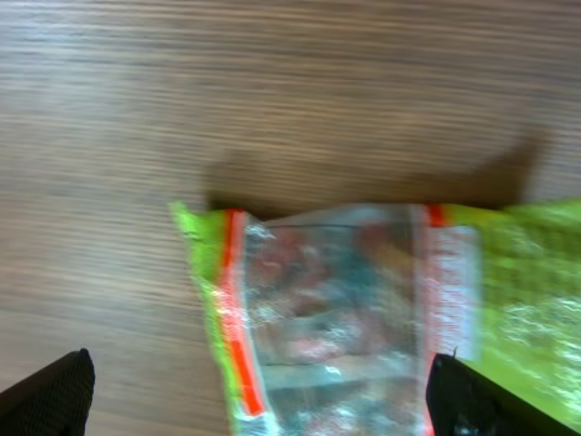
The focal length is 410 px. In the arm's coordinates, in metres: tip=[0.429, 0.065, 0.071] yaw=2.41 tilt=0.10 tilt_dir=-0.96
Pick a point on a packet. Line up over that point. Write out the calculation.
Packet: at (351, 289)
Spot straight below the gripper: (274, 270)
Offset right in the image ≈ 0.026 m
Offset up in the image ≈ -0.006 m
Image right, in the arm's axes = (cos(yaw), sin(yaw)) = (cos(2.41), sin(2.41)) = (-0.744, 0.668)
Image up, in the arm's axes = (-sin(yaw), cos(yaw)) = (-0.668, -0.744)
Move = offset right * image right + offset up * image up = 0.026 * (-0.744, 0.668) + (-0.006) * (-0.668, -0.744) = (-0.015, 0.022) m
Goal = tip + move = (0.429, 0.065) + (-0.015, 0.022) = (0.414, 0.087) m
Length of the move = sqrt((-0.015)^2 + 0.022^2) = 0.027 m
Lined up before moving (within 0.02 m)? 0.027 >= 0.02, so no
